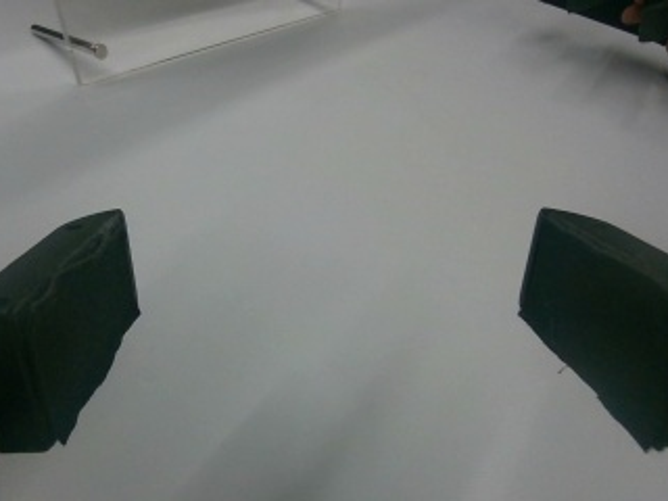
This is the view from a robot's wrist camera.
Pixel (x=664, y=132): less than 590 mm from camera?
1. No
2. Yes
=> 2
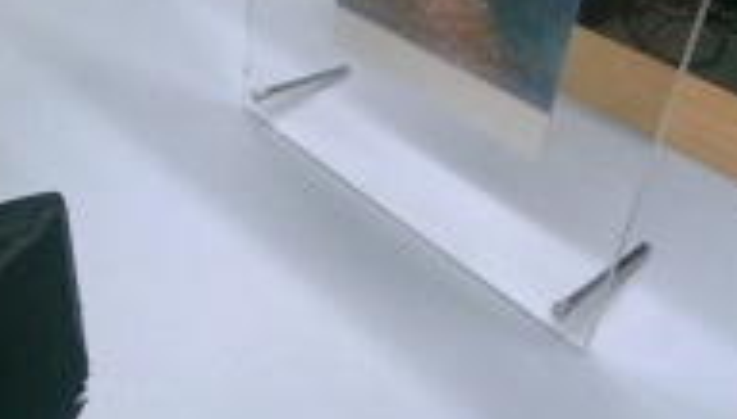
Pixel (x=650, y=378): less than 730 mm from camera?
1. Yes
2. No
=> 1
